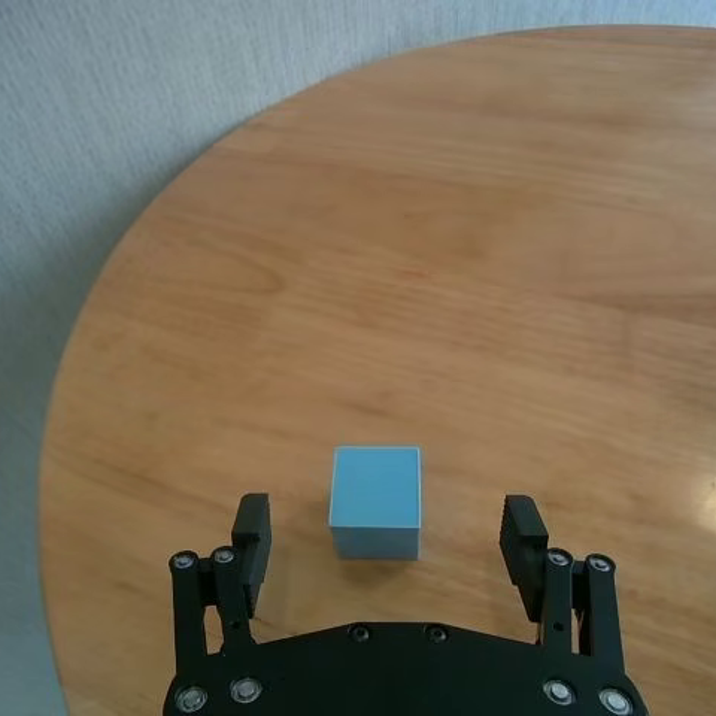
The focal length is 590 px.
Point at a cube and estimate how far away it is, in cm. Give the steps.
Pixel: (378, 478)
Endpoints: (375, 446), (375, 558)
Apparent size = 558 - 446 = 112 px
Actual size ≈ 4.0 cm
Depth = focal length * actual size / apparent size = 590 * 4.0 / 112 = 21.1 cm
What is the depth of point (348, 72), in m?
0.443
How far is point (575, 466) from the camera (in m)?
0.230
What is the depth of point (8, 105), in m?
0.314
